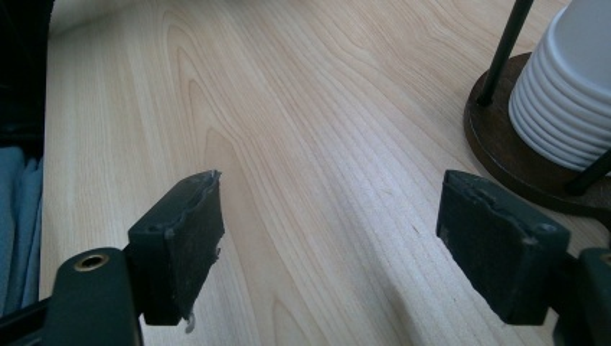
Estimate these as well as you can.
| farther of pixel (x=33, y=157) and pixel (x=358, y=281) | Pixel (x=33, y=157) |
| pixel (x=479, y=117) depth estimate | 7.0 inches |
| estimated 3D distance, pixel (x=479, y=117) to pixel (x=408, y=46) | 3.4 inches |
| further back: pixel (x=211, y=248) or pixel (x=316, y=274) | Pixel (x=316, y=274) |
